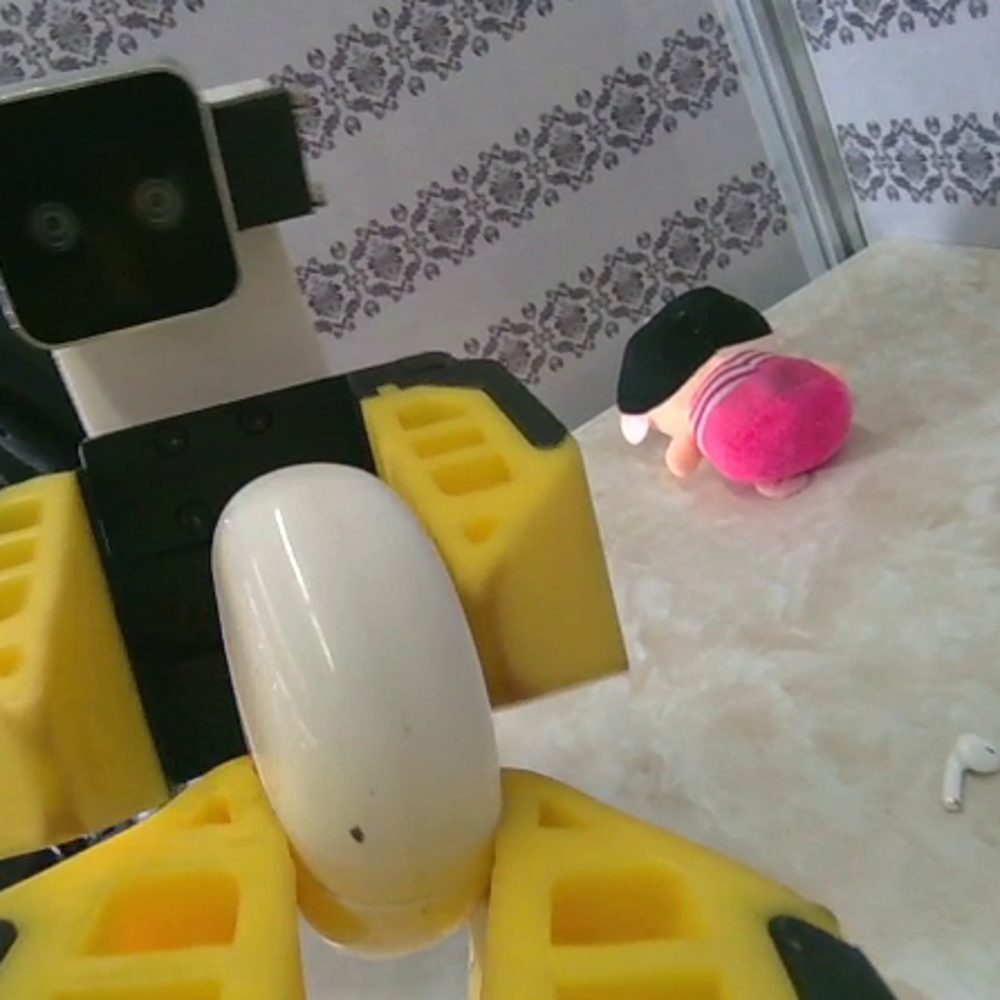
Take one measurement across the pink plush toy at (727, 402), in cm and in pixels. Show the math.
Real size ≈ 10.1 cm
Edges: (674, 475), (768, 349)
Size in the image = sqrt((768 - 674)^2 + (475 - 349)^2) = 157 px
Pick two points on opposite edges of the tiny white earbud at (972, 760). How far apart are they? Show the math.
Real size ≈ 2.5 cm
Edges: (942, 789), (989, 744)
Size in the image = sqrt((989 - 942)^2 + (789 - 744)^2) = 65 px
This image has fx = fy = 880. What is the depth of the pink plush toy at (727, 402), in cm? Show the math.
Depth = focal length * real size / size in the image = 880 * 10.1 / 157 = 56.6 cm
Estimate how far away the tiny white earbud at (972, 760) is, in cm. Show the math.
Depth = focal length * real size / size in the image = 880 * 2.5 / 65 = 33.8 cm
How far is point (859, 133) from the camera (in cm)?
71.2
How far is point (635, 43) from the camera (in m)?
0.729
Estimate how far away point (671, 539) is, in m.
0.572
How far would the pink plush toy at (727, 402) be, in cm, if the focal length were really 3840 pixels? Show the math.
Depth = focal length * real size / size in the image = 3840 * 10.1 / 157 = 247.0 cm
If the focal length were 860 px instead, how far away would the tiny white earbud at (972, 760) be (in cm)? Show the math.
Depth = focal length * real size / size in the image = 860 * 2.5 / 65 = 33.1 cm
